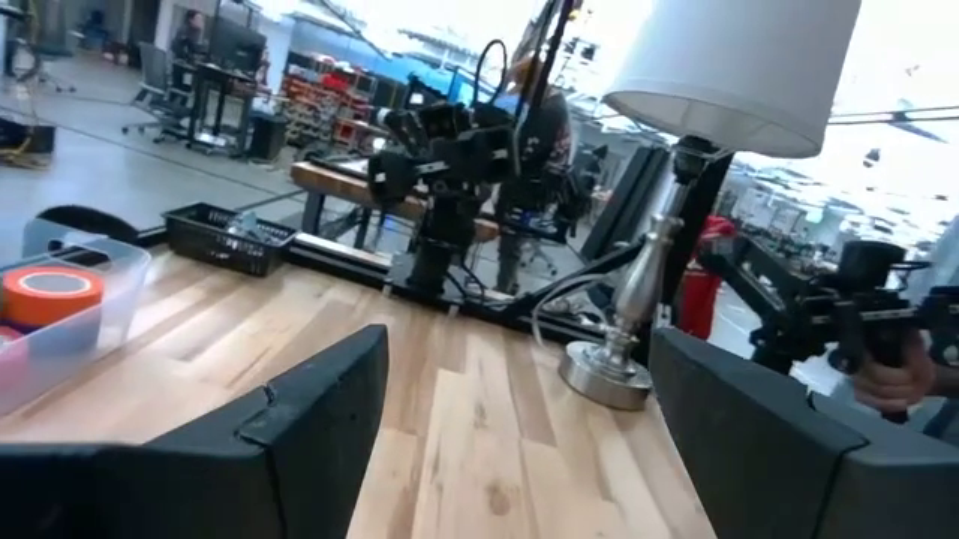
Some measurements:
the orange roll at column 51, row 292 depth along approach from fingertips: 25 cm
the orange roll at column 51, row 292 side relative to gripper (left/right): left
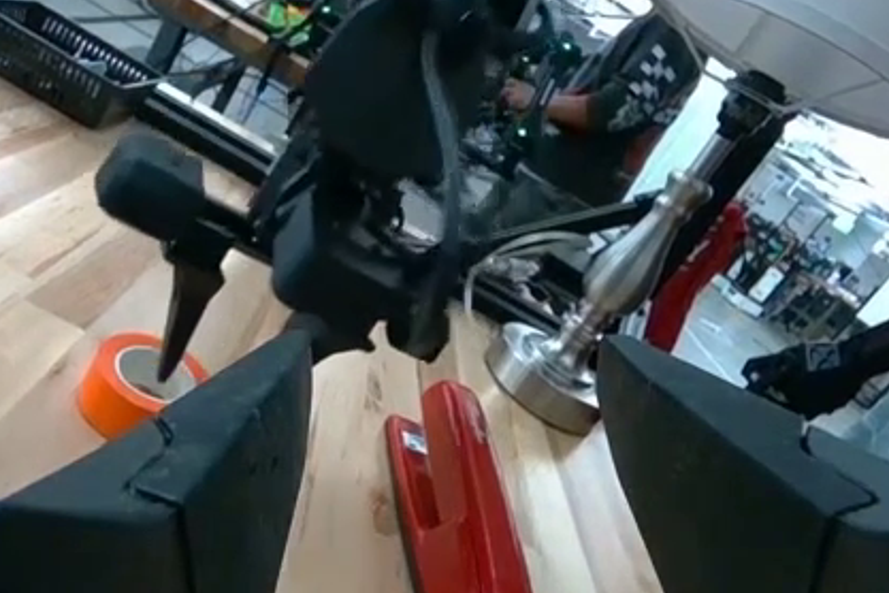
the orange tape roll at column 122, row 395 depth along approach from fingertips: 19 cm
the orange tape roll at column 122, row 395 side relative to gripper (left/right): left
